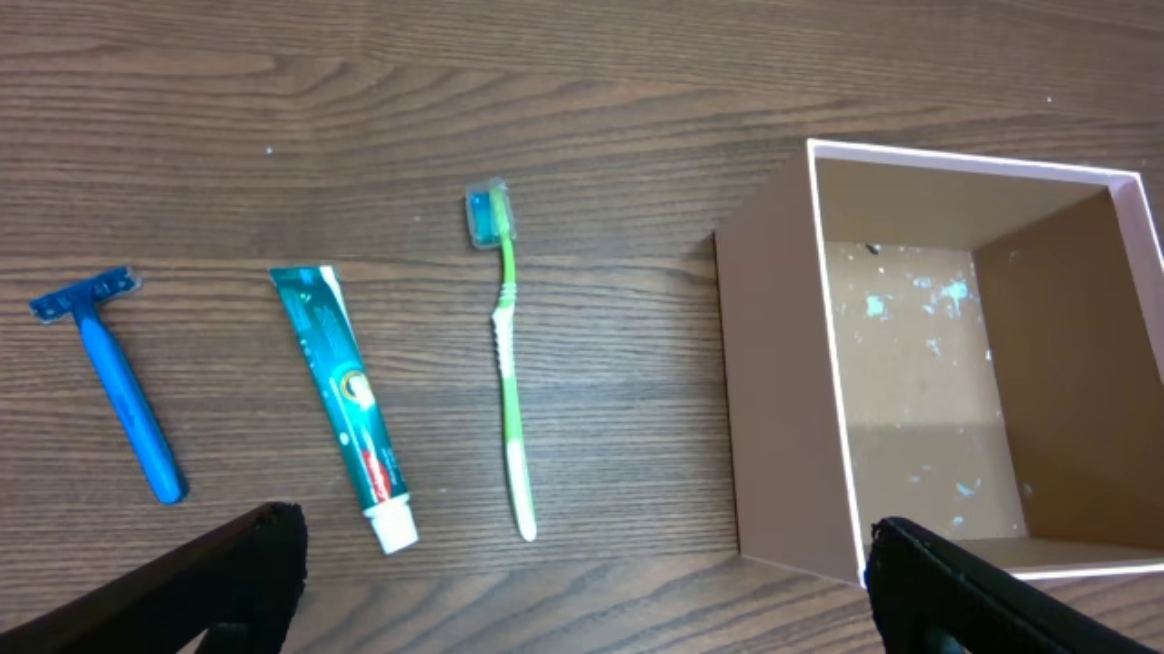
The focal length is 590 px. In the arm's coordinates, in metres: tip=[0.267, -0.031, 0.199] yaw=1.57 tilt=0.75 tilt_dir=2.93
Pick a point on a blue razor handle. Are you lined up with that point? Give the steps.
Blue razor handle: pixel (128, 398)
Going straight down, the gripper lands at: (497, 506)
Gap right in the image ≈ -0.164 m
Gap up in the image ≈ 0.044 m
Image right, in the arm's axes = (cos(yaw), sin(yaw)) = (cos(1.57), sin(1.57)) = (0.001, 1.000)
Image up, in the arm's axes = (-sin(yaw), cos(yaw)) = (-1.000, 0.001)
Move = gap right * image right + gap up * image up = -0.164 * (0.001, 1.000) + 0.044 * (-1.000, 0.001) = (-0.044, -0.164) m
Target = tip + move = (0.267, -0.031) + (-0.044, -0.164) = (0.223, -0.195) m
Length of the move = sqrt((-0.044)^2 + (-0.164)^2) = 0.170 m
Lined up (within 0.02 m)? 0.170 >= 0.02, so no
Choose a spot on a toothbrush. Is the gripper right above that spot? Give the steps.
Toothbrush: pixel (486, 198)
Going straight down, the gripper lands at: (497, 506)
Gap right in the image ≈ -0.014 m
Gap up in the image ≈ 0.158 m
Image right, in the arm's axes = (cos(yaw), sin(yaw)) = (cos(1.57), sin(1.57)) = (0.001, 1.000)
Image up, in the arm's axes = (-sin(yaw), cos(yaw)) = (-1.000, 0.001)
Move = gap right * image right + gap up * image up = -0.014 * (0.001, 1.000) + 0.158 * (-1.000, 0.001) = (-0.158, -0.014) m
Target = tip + move = (0.267, -0.031) + (-0.158, -0.014) = (0.109, -0.045) m
Length of the move = sqrt((-0.158)^2 + (-0.014)^2) = 0.159 m
Lined up (within 0.02 m)? 0.159 >= 0.02, so no
